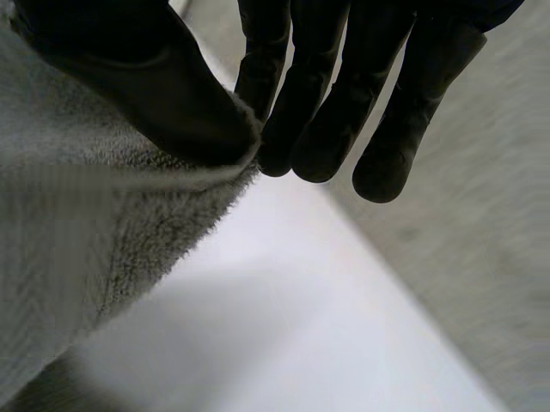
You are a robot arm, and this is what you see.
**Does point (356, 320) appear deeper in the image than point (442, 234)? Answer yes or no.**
no

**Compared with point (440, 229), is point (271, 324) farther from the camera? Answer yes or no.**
no

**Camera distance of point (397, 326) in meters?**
0.502 metres

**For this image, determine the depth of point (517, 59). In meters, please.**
0.469 metres

